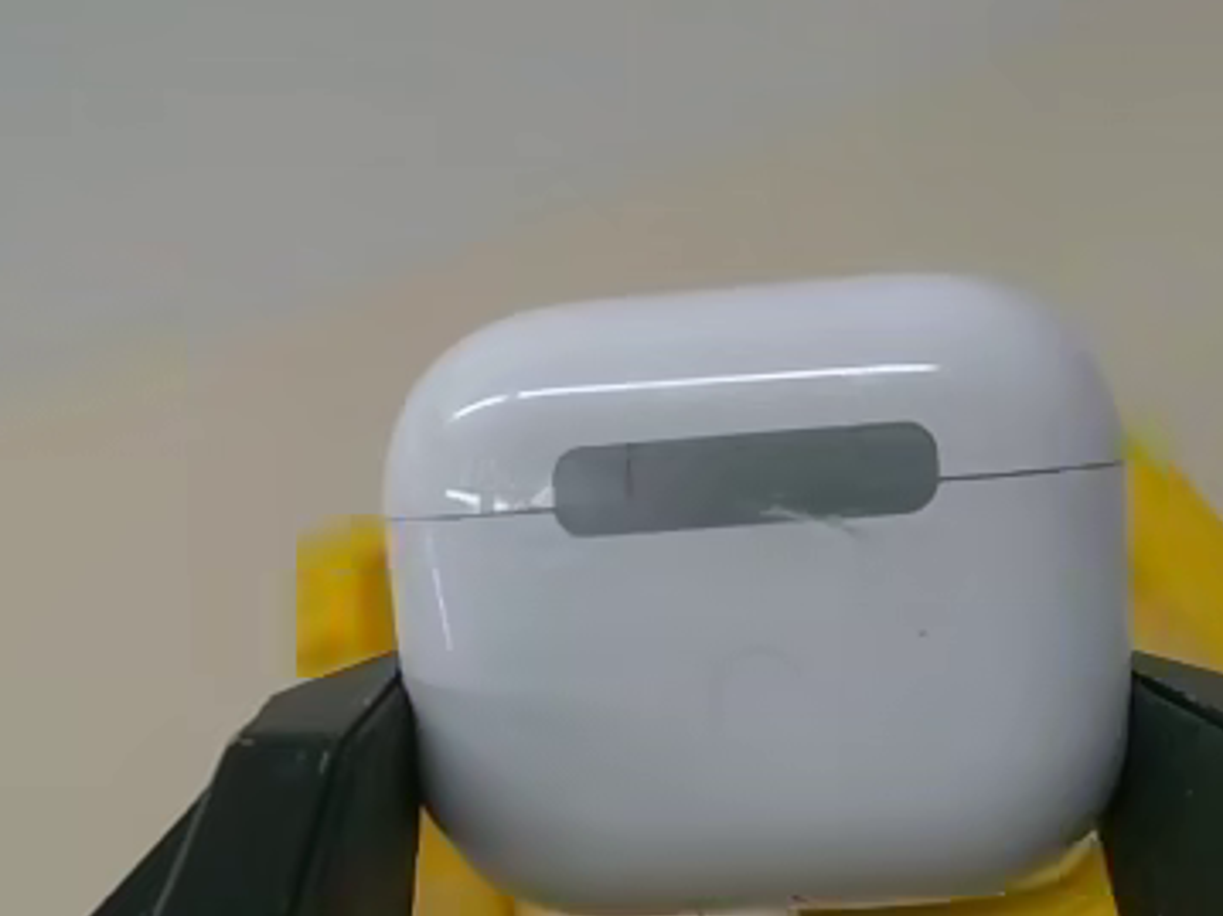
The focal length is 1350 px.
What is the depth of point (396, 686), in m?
0.092
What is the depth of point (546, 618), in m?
0.086
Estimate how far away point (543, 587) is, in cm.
8.6
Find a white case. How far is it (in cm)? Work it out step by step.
Pixel: (754, 590)
Edges: (396, 618), (1127, 577)
Size in pixels = √((1127 − 396)² + (618 − 577)²) = 732 px
Physical size ≈ 4.7 cm
Distance from the camera = focal length × physical size ÷ size in pixels = 1350 × 4.7 ÷ 732 = 8.7 cm
